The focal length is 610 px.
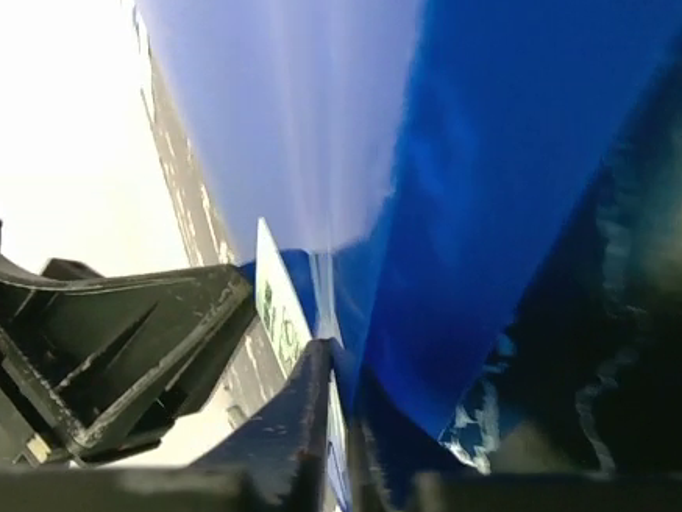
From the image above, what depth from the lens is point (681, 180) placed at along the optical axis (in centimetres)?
6.4

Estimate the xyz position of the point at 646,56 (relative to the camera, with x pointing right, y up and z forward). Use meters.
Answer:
(0.032, 0.021, 0.064)

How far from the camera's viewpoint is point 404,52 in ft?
0.36

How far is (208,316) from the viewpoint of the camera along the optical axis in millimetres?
231

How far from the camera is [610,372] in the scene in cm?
8.3

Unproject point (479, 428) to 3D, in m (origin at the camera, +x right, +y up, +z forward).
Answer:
(0.029, -0.035, 0.123)

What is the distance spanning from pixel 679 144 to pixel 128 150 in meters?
0.66

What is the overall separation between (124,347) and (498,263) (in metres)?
0.18

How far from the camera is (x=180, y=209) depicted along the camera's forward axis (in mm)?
561

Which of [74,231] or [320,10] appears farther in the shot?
[74,231]

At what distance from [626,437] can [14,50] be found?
27.15 inches

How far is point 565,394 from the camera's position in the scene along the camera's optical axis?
93mm

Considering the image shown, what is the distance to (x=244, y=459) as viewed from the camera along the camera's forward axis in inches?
3.16

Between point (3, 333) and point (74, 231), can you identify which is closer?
point (3, 333)

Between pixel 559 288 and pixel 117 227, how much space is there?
2.062ft

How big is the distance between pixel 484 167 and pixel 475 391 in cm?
4.7

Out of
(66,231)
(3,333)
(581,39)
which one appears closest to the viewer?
(581,39)

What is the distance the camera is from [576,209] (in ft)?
0.26

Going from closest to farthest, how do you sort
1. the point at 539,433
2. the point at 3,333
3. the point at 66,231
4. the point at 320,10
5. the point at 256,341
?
1. the point at 539,433
2. the point at 320,10
3. the point at 3,333
4. the point at 256,341
5. the point at 66,231

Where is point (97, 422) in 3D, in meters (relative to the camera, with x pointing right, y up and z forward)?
(-0.091, -0.062, 0.224)

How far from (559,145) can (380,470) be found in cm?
4.8

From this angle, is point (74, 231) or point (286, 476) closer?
point (286, 476)

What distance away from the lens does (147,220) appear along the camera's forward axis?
66.3 centimetres
